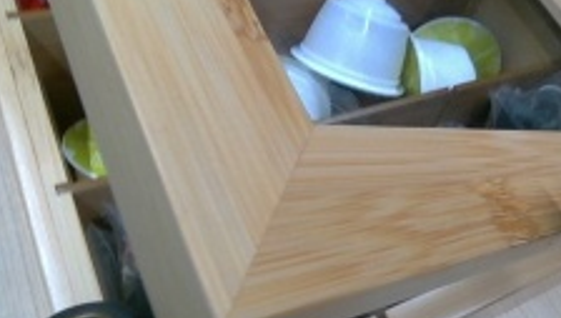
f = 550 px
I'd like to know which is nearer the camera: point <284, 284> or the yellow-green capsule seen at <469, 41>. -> Point <284, 284>
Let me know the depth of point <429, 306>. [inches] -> 6 inches
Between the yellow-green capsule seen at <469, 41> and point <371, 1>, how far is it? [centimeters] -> 6 centimeters
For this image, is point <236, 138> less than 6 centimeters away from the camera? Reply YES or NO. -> NO
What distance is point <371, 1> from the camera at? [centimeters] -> 23 centimeters
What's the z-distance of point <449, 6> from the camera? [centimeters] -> 27 centimeters
